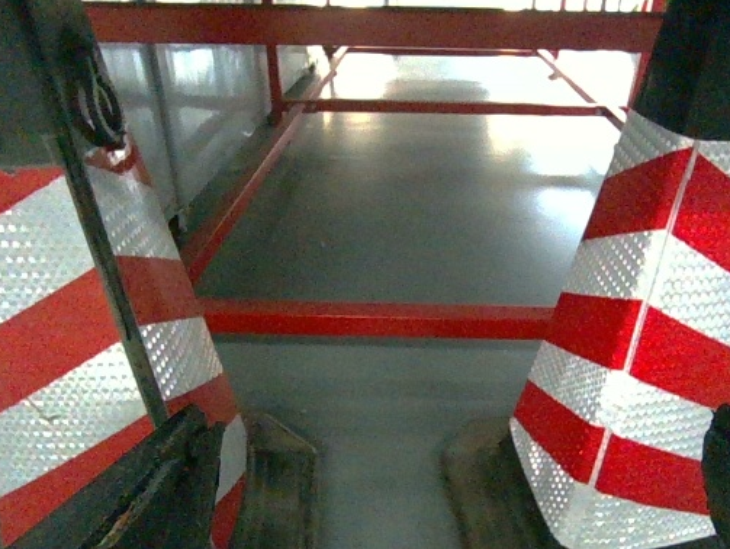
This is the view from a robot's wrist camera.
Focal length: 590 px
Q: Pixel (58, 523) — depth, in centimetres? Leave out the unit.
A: 8.0
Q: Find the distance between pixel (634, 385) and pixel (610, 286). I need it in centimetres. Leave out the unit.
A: 9.1
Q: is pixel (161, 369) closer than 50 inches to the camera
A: yes
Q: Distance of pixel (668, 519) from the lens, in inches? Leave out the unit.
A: 22.2
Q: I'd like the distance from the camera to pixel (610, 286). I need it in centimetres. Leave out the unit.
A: 51.3
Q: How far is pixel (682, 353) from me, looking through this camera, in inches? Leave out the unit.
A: 19.4
